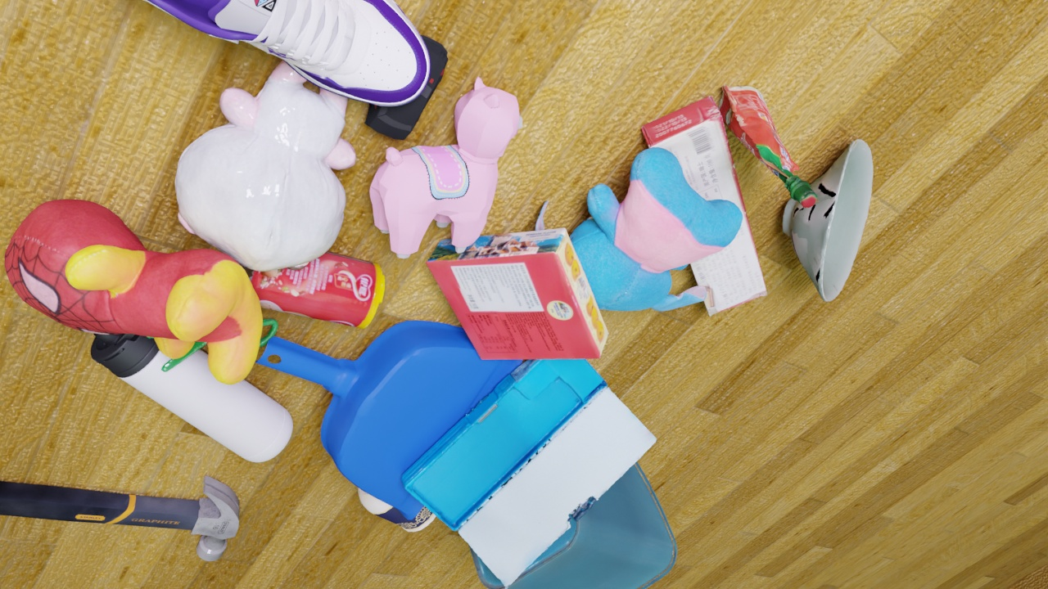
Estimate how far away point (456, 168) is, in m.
0.626
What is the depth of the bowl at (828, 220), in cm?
82.1
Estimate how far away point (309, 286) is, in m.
0.681
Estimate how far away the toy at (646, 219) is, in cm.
75.4
